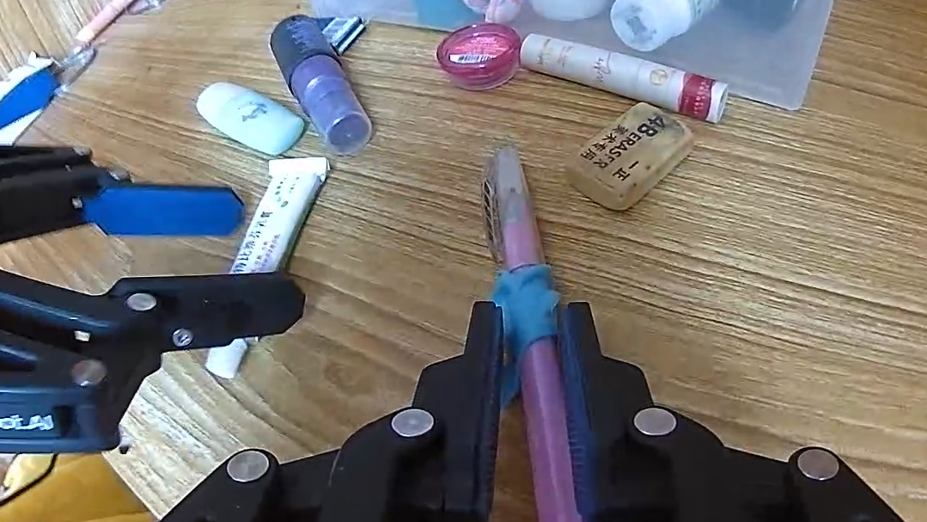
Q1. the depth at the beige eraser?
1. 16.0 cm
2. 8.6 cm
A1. 1

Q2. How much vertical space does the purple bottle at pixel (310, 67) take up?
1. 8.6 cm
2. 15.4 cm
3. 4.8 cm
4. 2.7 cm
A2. 4

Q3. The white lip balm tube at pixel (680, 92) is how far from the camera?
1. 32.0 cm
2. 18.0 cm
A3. 2

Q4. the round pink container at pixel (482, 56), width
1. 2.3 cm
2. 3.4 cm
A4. 2

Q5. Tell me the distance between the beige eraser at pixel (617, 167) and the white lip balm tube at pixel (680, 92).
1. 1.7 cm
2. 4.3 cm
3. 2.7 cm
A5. 2

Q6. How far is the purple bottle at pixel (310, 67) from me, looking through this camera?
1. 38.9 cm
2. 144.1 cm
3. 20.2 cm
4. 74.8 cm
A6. 3

